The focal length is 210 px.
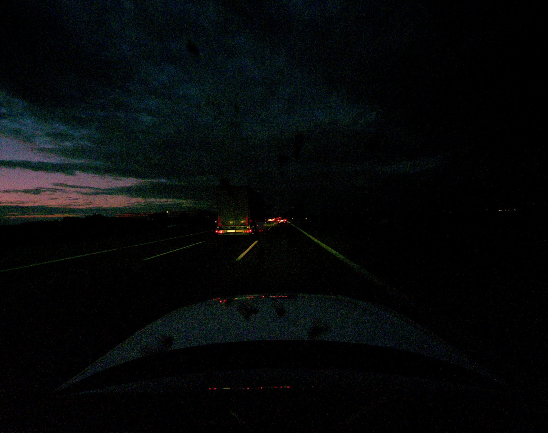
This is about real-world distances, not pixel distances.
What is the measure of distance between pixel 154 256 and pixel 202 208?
18.4ft

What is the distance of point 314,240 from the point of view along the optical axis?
13.0 meters

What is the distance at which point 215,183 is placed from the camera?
14079 mm

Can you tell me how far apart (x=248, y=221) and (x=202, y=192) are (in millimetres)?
3692

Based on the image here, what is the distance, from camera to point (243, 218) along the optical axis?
1407 centimetres

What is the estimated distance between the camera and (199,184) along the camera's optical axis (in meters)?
13.8

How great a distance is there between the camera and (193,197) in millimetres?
13822

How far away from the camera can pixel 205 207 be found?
45.7 feet

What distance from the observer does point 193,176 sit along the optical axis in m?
13.5

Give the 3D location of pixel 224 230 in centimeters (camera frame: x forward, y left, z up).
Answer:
(1505, 395, -113)

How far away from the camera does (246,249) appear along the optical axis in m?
9.94

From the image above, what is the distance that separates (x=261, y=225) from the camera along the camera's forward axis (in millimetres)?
24963

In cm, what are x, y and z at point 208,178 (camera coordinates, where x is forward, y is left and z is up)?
(1377, 466, 240)

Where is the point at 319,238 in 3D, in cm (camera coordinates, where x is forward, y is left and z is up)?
(1418, -292, -160)

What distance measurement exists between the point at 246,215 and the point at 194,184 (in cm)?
402
